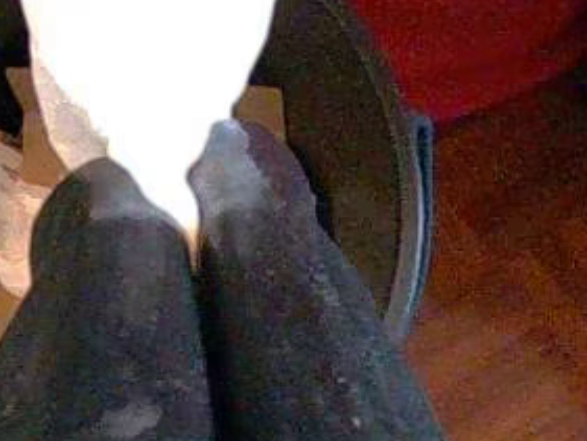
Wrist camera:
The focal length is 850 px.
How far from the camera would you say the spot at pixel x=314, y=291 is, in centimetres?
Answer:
6.7 cm
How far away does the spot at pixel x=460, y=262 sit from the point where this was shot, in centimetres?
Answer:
62.9 cm
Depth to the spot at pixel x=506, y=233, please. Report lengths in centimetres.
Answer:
63.9 cm
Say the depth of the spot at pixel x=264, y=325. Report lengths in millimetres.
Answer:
63 mm
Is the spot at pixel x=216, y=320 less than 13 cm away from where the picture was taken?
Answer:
Yep
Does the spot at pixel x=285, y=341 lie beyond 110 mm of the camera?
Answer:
Nope
